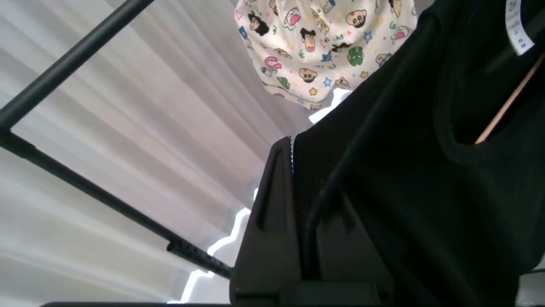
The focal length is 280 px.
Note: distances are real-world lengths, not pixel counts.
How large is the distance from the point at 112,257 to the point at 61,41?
2.598ft

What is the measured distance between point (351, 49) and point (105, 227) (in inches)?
41.21

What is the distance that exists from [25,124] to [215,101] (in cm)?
62.5

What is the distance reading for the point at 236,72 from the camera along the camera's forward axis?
1.194 m

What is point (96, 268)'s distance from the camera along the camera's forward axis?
1.060 meters

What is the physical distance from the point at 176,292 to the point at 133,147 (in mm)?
757

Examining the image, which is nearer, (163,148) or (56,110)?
(56,110)

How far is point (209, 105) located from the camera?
1160mm

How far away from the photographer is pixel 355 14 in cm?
65.8

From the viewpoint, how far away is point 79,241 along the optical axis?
99.2 centimetres

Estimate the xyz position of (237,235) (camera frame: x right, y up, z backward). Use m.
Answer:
(-0.172, -0.422, -1.460)

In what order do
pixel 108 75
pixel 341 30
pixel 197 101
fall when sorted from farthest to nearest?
pixel 197 101, pixel 108 75, pixel 341 30

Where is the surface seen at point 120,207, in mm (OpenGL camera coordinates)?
(-287, -100, -531)

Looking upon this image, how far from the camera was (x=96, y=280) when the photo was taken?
107.6 cm

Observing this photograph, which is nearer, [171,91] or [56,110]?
[56,110]

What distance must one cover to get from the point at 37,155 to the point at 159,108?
24.57 inches

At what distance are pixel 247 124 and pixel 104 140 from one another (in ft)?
1.969

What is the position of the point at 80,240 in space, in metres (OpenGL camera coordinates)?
(-0.683, -0.308, -0.993)

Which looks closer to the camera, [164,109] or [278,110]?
[164,109]

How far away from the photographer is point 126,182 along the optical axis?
1.038 m

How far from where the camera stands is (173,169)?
1.148 m

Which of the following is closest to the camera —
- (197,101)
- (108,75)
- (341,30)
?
(341,30)

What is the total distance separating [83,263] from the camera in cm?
102.3
